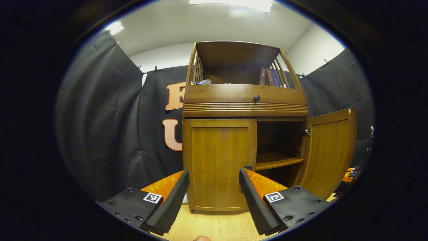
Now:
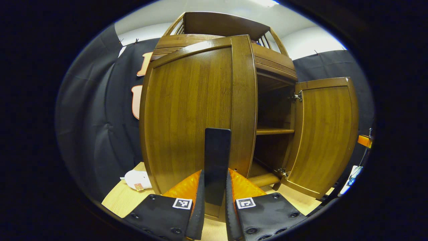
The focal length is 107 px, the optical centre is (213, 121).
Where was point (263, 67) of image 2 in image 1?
[277, 114]
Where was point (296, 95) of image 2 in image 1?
[306, 130]
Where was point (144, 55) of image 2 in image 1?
[168, 87]
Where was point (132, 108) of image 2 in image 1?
[164, 139]
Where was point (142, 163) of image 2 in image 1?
hidden
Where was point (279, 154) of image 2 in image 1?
[292, 176]
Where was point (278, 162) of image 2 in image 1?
[291, 183]
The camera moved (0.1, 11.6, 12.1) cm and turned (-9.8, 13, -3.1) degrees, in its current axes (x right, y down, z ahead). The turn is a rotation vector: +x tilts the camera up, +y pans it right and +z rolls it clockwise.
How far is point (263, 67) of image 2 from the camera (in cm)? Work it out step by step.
Match in image 1: (277, 114)
Lens distortion: too large to triangulate
Depth by eye ≈ 28.9 cm
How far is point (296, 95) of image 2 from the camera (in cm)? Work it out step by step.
Match in image 1: (306, 130)
Lens distortion: too large to triangulate
Depth by eye ≈ 31.5 cm
